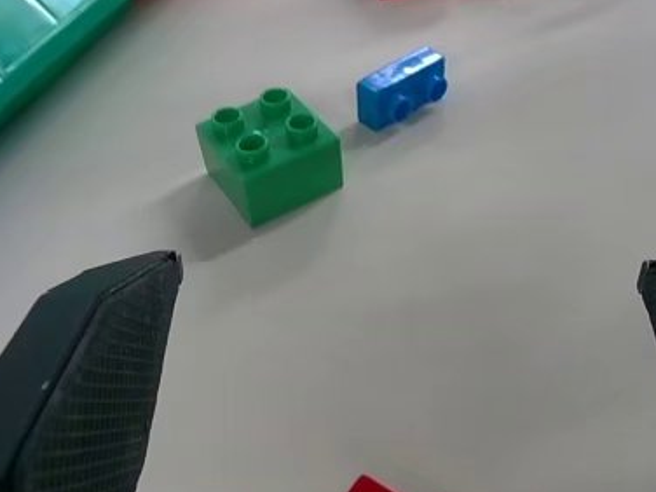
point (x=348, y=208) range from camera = 8 in
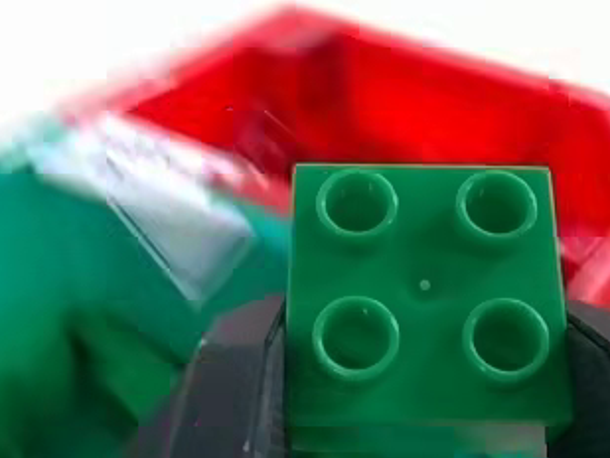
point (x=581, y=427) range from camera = 3 in
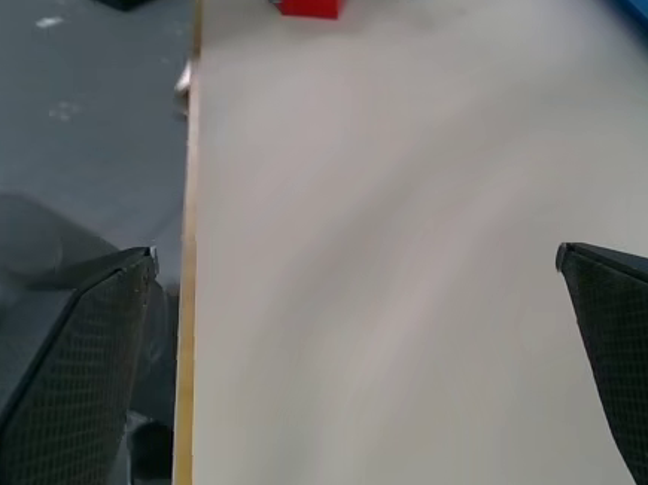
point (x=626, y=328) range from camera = 3 in
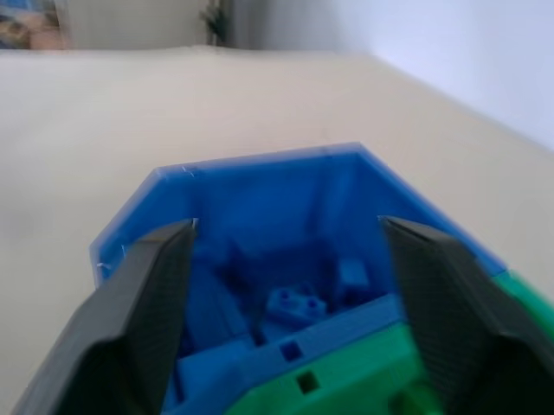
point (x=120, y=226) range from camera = 7 in
